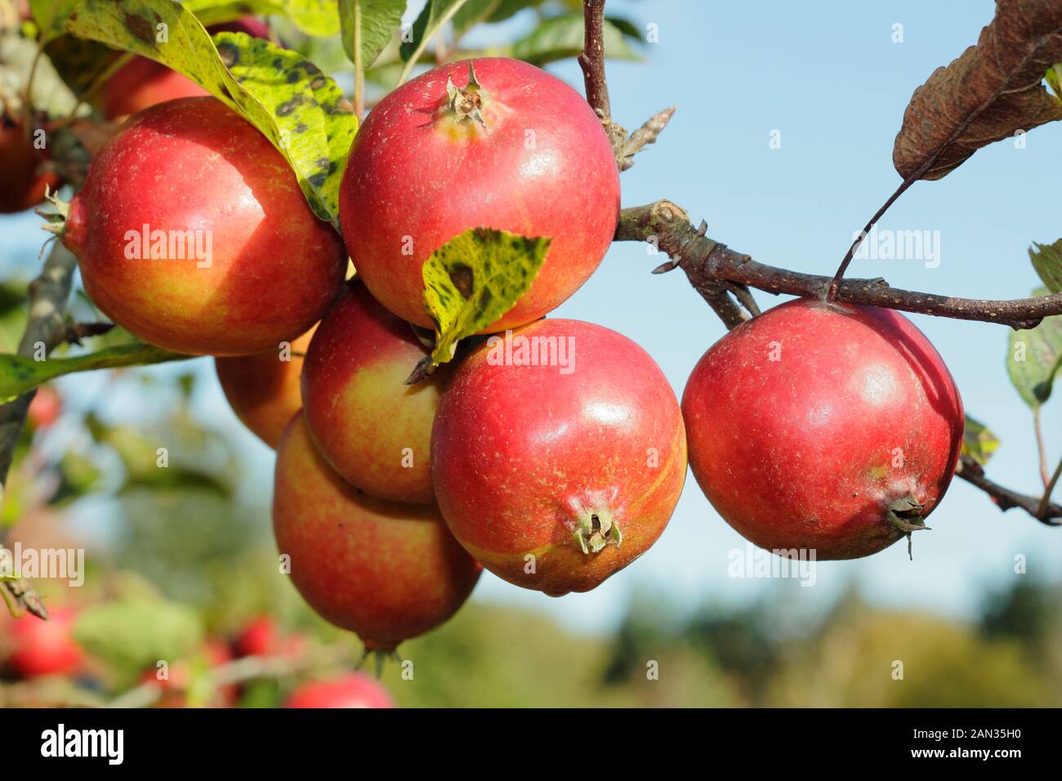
Query: Quick check: width of the apple calyx at (907, 518)? Report lengths in cm. Reply in plain English.
Result: roughly 0.8 centimeters
Query: Can u tell how long the apple calyx at (907, 518) is
Report lengths in cm. Reply in plain English.
Result: Somewhere around 1.5 centimeters.
